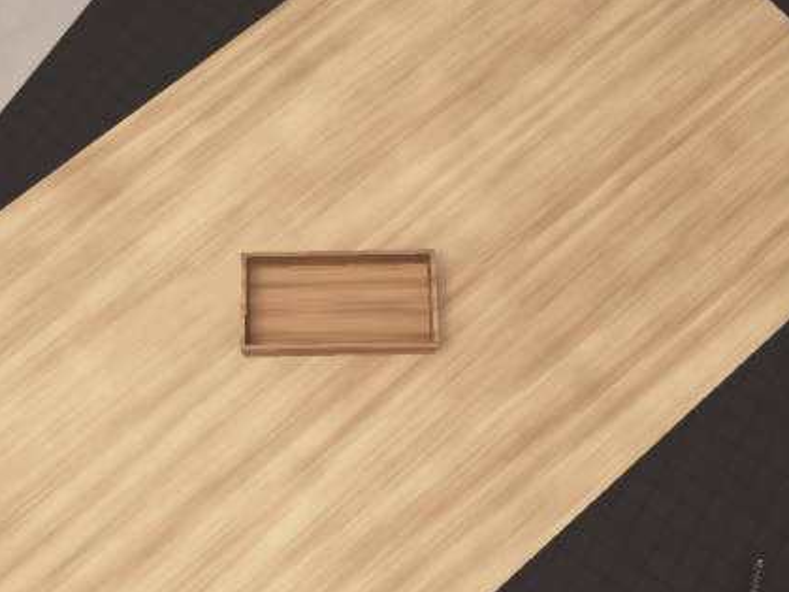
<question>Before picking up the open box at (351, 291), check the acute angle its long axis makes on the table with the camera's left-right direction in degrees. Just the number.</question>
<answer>2</answer>
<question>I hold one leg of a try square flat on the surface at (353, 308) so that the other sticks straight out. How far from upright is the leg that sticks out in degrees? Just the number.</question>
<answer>0</answer>
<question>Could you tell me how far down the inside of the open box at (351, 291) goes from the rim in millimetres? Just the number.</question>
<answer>20</answer>
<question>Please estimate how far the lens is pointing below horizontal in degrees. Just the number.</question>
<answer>75</answer>
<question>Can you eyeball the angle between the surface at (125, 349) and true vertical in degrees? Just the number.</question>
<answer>90</answer>
